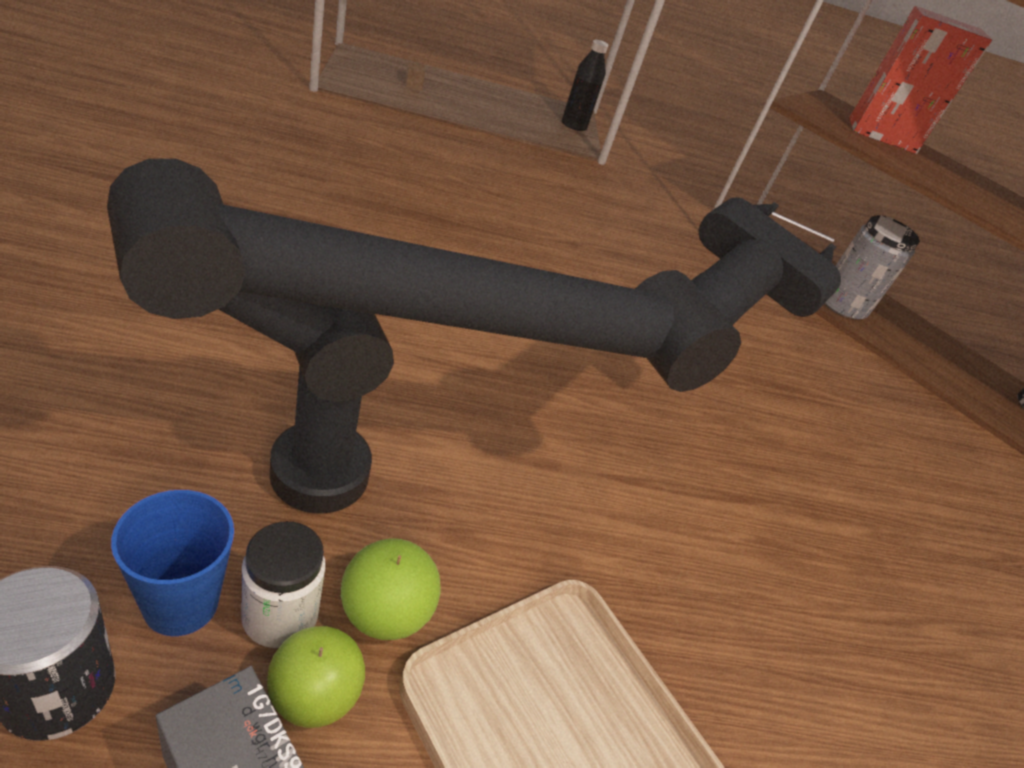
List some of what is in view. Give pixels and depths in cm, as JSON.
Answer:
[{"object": "can", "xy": [52, 653], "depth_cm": 44.5}]

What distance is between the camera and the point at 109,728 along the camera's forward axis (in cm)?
52.1

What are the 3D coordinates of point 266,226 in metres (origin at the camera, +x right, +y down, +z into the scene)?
(-0.161, -0.103, 0.479)

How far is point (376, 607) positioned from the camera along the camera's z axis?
573 millimetres

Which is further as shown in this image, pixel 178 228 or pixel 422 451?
pixel 422 451

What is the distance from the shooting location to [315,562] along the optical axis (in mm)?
546

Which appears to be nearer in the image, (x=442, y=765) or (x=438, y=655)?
(x=442, y=765)

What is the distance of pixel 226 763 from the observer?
0.459 m

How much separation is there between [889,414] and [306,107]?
1.069 metres

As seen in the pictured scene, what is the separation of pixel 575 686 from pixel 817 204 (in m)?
1.264

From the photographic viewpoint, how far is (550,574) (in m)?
0.709

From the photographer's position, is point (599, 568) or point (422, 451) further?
point (422, 451)

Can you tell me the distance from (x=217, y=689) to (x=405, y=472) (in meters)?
0.302

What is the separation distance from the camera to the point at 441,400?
0.843 meters

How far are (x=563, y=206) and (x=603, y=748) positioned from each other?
0.892 m

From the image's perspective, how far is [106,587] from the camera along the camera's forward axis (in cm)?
59.3

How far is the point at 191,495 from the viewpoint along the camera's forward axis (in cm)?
56.2

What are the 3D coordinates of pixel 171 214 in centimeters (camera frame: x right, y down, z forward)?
(-20.4, -10.2, 43.9)
